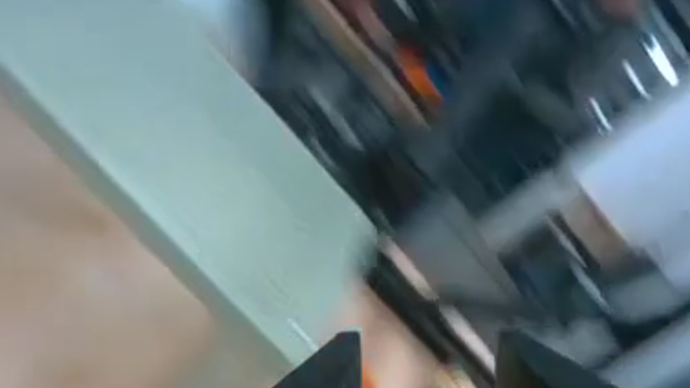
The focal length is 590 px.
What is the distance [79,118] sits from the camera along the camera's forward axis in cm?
25.8

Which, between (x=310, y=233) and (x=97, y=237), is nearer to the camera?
(x=310, y=233)

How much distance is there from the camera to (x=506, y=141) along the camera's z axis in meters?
3.30

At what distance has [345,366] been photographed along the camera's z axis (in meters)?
0.09

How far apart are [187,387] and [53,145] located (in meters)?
0.20

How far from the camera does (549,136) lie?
3257 mm

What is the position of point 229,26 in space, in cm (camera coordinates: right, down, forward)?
(-9.4, -13.6, 50.8)

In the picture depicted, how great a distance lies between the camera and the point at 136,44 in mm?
347

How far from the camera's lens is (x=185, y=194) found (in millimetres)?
282

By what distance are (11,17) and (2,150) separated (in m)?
0.18

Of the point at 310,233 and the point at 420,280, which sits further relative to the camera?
the point at 420,280

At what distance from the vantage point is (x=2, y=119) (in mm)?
440

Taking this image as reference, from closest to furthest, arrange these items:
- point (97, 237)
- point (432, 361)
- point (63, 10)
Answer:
point (63, 10) < point (97, 237) < point (432, 361)

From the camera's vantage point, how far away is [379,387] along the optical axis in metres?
0.58

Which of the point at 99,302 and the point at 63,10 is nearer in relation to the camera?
the point at 63,10

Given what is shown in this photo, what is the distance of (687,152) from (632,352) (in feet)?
3.86

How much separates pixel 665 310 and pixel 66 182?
351.7 cm

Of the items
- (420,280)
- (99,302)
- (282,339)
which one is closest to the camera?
(282,339)

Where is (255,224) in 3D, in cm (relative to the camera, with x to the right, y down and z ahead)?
(-4.6, 1.6, 31.4)

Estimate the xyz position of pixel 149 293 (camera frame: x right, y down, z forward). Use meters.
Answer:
(-0.140, 0.072, 0.427)

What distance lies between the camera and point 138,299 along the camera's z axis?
41.7 centimetres

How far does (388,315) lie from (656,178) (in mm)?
3014

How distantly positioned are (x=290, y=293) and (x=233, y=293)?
4.1 centimetres
